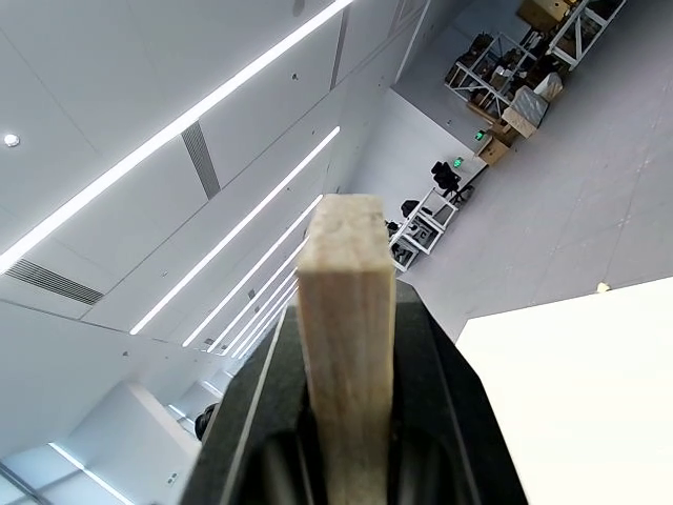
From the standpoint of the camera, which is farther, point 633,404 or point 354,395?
point 633,404

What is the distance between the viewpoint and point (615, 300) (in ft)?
1.514

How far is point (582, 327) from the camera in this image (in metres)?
0.485

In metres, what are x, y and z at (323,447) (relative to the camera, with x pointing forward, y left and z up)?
(0.062, 0.004, -0.035)

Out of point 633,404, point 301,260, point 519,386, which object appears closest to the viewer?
point 301,260

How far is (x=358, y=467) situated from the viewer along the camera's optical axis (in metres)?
0.064

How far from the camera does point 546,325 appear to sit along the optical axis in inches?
22.00

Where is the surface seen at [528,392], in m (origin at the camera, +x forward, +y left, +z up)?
(0.494, -0.283, -0.189)

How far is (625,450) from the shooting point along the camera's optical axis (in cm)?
32.0

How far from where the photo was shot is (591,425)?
373mm

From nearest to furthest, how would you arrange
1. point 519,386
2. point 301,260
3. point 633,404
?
point 301,260 < point 633,404 < point 519,386

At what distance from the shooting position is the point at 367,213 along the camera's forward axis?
68 mm

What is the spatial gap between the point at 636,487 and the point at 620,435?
0.060m

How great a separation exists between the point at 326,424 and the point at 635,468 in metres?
0.406

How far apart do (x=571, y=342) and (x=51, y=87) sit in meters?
1.906

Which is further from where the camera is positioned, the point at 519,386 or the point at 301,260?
the point at 519,386

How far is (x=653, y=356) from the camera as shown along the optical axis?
14.16 inches

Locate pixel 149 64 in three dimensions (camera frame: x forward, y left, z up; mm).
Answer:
(1556, 953, 1003)

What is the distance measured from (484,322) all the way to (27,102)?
5.950 ft

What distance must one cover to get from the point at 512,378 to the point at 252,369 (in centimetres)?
59.4

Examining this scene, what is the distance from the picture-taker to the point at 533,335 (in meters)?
0.573

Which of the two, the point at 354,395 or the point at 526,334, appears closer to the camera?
the point at 354,395

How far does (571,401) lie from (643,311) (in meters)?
0.147
